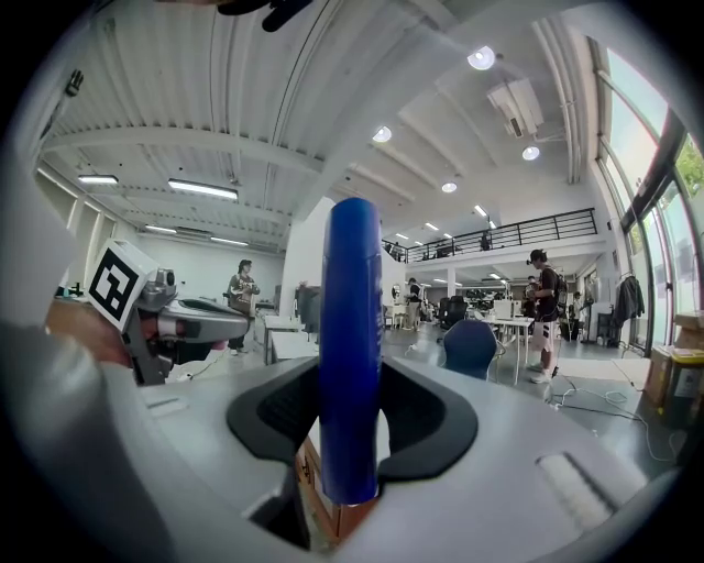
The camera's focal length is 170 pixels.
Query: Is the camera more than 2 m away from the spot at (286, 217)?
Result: yes
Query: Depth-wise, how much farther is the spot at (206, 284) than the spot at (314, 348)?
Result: 2.86 m
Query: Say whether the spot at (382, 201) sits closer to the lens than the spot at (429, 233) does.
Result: yes
